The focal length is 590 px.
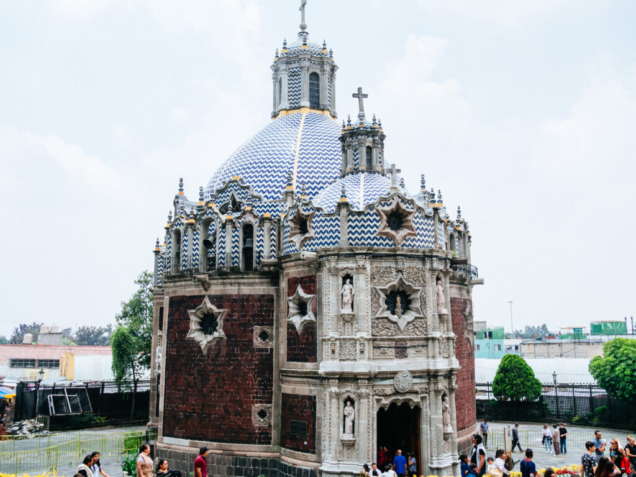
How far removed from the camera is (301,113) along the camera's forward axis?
29516 millimetres

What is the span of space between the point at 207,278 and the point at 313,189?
243 inches

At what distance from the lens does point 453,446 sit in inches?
845

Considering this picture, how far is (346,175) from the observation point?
24.8 meters

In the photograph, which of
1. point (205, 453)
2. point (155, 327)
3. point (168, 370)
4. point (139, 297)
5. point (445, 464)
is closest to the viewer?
point (205, 453)

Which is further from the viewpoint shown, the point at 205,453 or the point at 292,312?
the point at 292,312

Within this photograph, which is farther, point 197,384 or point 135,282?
point 135,282

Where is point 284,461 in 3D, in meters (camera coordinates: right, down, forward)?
(-1.20, 8.05, 21.23)

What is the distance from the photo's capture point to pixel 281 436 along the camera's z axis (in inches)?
861

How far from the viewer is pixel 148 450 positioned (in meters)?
14.7

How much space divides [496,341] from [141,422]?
45.2 metres

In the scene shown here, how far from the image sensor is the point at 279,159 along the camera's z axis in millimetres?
26578

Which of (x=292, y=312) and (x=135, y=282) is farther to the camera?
(x=135, y=282)

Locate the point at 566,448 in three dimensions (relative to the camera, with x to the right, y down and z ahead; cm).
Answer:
(1196, 1008, 2831)

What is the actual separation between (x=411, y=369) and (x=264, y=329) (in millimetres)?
5865

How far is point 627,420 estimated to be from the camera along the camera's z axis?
1320 inches

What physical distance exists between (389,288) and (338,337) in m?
2.57

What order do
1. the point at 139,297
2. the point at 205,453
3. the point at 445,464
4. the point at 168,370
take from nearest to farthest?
the point at 205,453
the point at 445,464
the point at 168,370
the point at 139,297

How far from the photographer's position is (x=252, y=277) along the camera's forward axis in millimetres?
23078

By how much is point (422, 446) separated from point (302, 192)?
11.2m

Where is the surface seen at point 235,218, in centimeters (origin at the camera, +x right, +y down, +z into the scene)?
(-333, -81, 2364)

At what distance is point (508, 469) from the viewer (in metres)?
21.2

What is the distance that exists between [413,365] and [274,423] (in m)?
5.72
